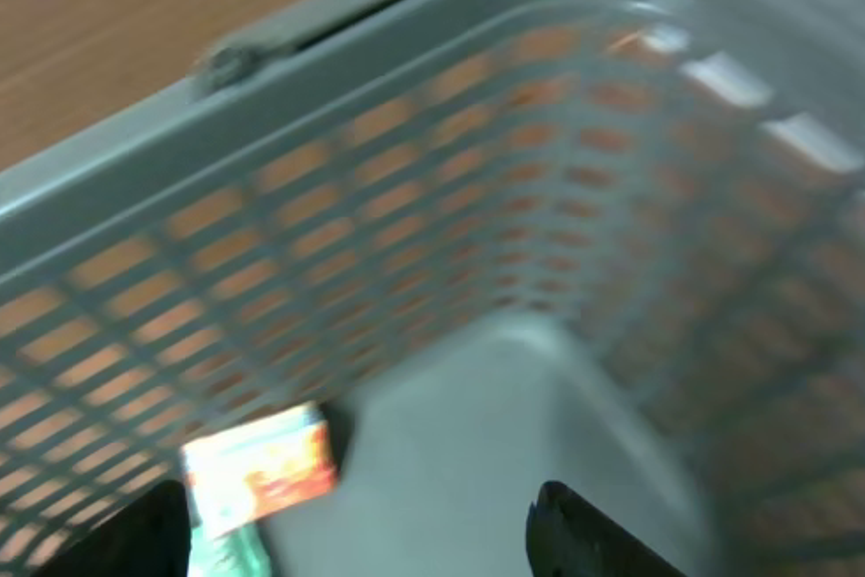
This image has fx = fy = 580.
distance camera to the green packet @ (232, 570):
31.4 centimetres
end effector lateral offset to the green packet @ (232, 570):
Left by 7.0 centimetres
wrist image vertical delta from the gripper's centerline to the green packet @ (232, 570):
Down by 19.5 centimetres
